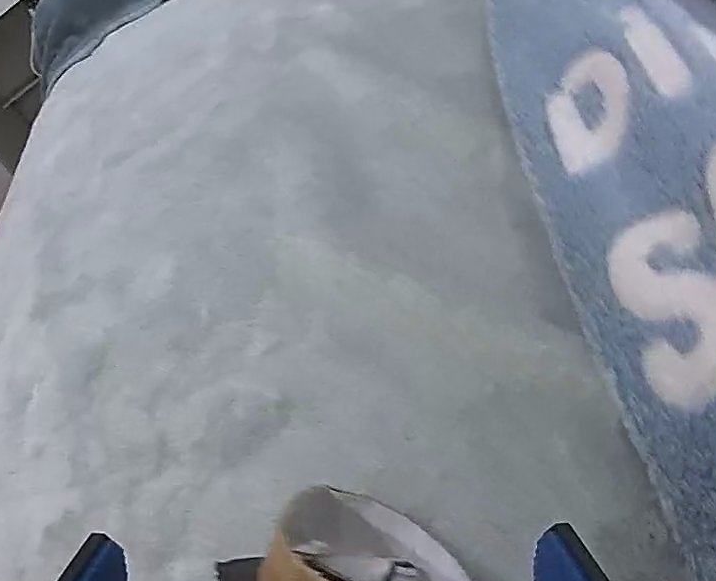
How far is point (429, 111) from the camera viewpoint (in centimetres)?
28.1

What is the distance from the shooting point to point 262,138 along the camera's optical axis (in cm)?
33.1

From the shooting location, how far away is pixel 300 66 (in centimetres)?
37.5

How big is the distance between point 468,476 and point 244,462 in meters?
0.076

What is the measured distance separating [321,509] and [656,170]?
126 mm

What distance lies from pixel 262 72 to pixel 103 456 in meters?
0.277

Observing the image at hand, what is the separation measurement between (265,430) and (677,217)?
0.142m

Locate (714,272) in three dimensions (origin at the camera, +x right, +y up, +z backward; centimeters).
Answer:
(8.3, 0.6, -12.7)

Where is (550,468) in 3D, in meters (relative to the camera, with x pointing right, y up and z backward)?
(0.051, -0.046, -0.152)

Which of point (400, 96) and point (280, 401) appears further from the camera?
point (400, 96)

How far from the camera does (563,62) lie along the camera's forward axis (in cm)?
20.2

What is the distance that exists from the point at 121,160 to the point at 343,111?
182 mm

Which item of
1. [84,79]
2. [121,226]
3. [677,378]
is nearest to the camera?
[677,378]

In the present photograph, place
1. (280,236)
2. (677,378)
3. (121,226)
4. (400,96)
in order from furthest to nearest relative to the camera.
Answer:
(121,226)
(400,96)
(280,236)
(677,378)

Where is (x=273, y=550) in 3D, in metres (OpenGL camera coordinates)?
(-0.019, -0.057, -0.126)

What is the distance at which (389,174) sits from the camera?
26.0cm

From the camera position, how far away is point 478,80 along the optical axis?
283mm

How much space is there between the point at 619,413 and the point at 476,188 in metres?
0.108

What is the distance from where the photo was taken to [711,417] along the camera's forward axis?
0.389 ft

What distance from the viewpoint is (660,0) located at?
0.585ft

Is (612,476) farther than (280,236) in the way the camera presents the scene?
No

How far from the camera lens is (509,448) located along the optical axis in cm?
16.1

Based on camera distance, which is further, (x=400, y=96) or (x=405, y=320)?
(x=400, y=96)
